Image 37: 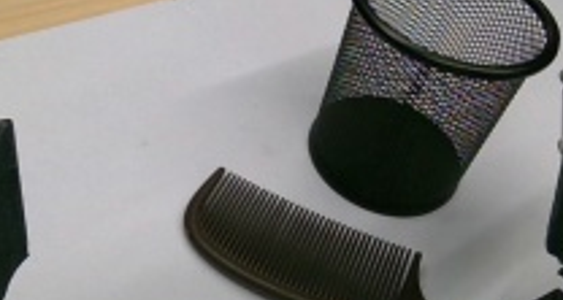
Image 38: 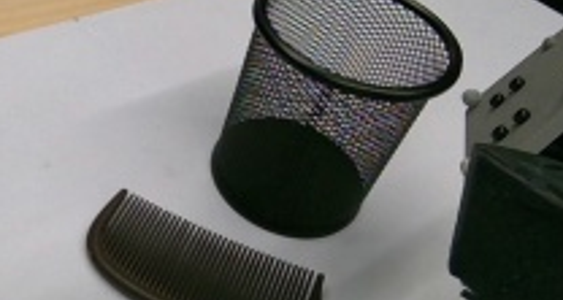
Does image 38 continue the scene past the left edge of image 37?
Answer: no
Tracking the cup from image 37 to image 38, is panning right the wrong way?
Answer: yes
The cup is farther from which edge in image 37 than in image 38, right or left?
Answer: left
